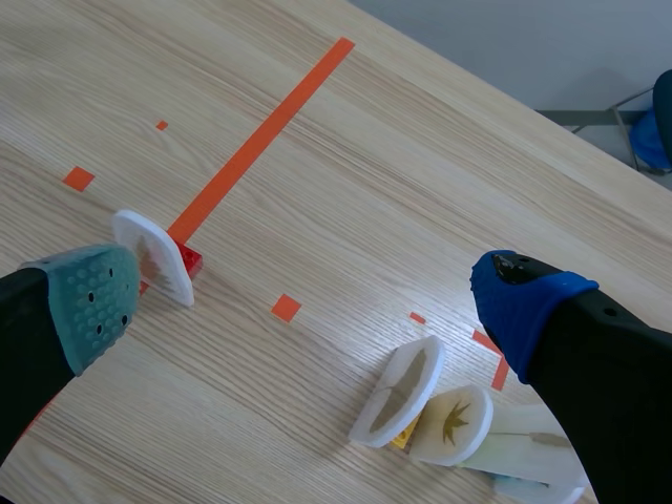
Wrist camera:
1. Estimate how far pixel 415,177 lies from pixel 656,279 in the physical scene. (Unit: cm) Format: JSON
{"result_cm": 30.6}
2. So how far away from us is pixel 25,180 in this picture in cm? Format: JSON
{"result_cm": 34.8}
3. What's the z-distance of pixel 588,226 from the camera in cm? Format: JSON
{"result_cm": 47.5}
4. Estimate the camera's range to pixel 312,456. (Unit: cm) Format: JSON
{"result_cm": 31.8}
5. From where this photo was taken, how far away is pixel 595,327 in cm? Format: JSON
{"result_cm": 7.6}
